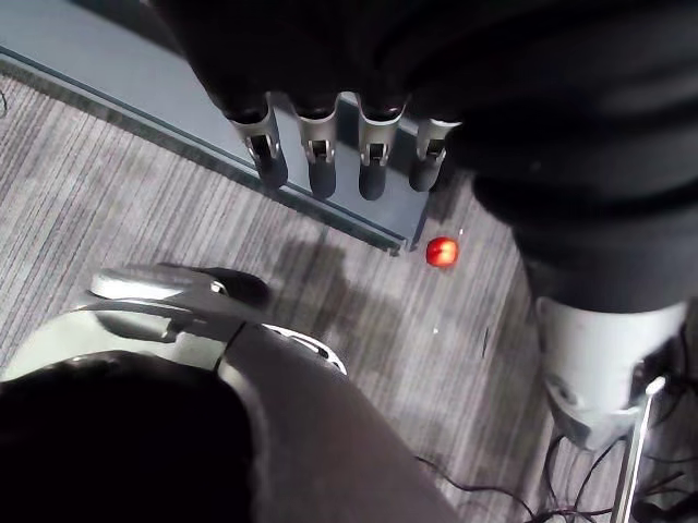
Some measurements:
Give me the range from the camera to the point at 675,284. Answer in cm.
approximately 7.1 cm
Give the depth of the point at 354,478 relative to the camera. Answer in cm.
approximately 9.3 cm
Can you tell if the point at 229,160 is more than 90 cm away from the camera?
no
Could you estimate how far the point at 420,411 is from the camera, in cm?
approximately 63.1 cm
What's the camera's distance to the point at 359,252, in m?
approximately 0.614 m
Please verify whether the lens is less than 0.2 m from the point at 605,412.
yes
